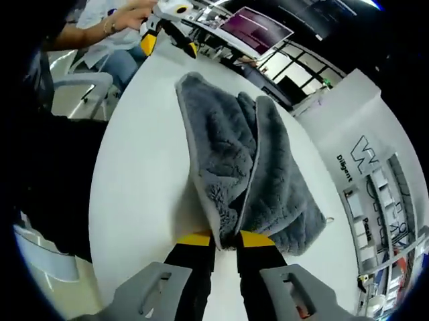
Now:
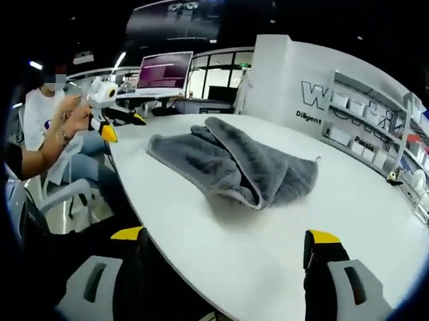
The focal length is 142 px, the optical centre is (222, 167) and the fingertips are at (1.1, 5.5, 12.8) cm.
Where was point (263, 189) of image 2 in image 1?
[249, 226]
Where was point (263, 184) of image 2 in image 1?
[255, 219]
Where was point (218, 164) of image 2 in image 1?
[234, 151]
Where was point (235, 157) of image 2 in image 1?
[257, 157]
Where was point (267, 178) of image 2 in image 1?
[267, 216]
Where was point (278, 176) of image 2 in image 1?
[281, 222]
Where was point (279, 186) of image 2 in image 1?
[274, 232]
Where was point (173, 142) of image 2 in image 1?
[210, 93]
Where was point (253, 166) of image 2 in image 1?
[266, 184]
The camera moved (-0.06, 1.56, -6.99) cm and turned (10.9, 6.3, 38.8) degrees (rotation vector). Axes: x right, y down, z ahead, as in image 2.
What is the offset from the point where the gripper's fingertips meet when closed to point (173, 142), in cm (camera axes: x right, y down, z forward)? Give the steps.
Same point in image 1: (210, 93)
Lens distortion: too large to triangulate
Depth by eye ≈ 32.6 cm
Right of the camera ≈ -11.7 cm
Down from the camera ≈ -5.9 cm
Offset = (right, down, depth) − fingertips = (-11.7, -5.9, 32.6) − (1.1, 5.5, 12.8) = (-12.8, -11.4, 19.8) cm
Between the fingers? no
